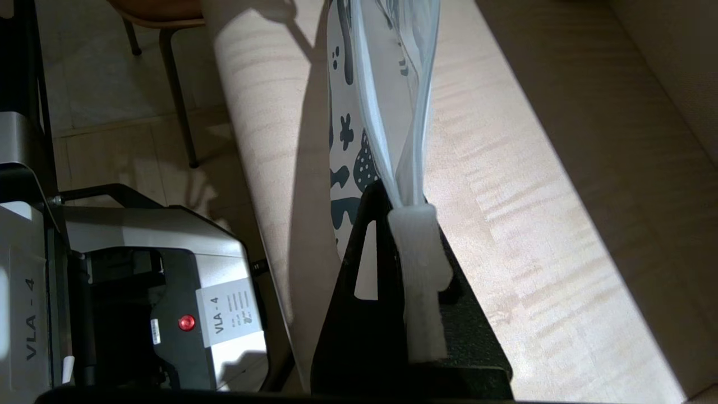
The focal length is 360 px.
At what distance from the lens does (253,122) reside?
0.776 ft

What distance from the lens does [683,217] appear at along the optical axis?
27.7 centimetres

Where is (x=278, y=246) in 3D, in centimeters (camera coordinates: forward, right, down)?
(21.8, -5.0, 2.5)

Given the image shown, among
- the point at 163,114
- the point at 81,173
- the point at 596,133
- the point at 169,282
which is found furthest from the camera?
the point at 163,114

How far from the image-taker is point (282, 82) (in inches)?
9.49

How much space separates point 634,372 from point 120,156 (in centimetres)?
112.1

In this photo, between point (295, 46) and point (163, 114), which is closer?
point (295, 46)

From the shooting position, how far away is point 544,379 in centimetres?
20.9

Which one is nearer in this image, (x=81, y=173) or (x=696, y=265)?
(x=696, y=265)

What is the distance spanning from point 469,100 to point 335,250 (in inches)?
6.04

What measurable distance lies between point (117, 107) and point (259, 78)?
99.9 centimetres

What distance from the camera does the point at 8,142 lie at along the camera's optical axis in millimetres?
312

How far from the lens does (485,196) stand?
24.3 cm

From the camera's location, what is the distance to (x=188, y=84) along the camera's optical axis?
1069 millimetres

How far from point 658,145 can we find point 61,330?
529 millimetres

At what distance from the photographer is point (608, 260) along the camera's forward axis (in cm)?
24.8

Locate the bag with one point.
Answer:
(369, 113)

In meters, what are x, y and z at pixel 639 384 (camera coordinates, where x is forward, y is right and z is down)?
(0.220, 0.170, 0.111)
